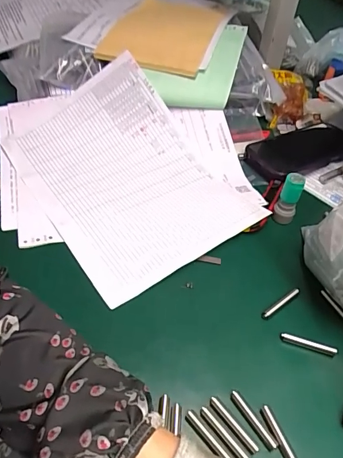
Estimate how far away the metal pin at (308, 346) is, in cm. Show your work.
Opposite edges: (279, 336), (337, 353)
Actual size ~ 5.4 cm
Apparent size = sqrt((337 - 279)**2 + (353 - 336)**2) = 60 px
Focal length ~ 400 px
Distance from the camera = focal length * actual size / apparent size = 400 * 5.4 / 60 = 36.0 cm
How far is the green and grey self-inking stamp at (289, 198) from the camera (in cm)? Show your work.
Opposite edges: (296, 172), (279, 223)
Actual size ~ 6.0 cm
Apparent size = sqrt((296 - 279)**2 + (223 - 172)**2) = 54 px
Distance from the camera = focal length * actual size / apparent size = 400 * 6.0 / 54 = 44.4 cm
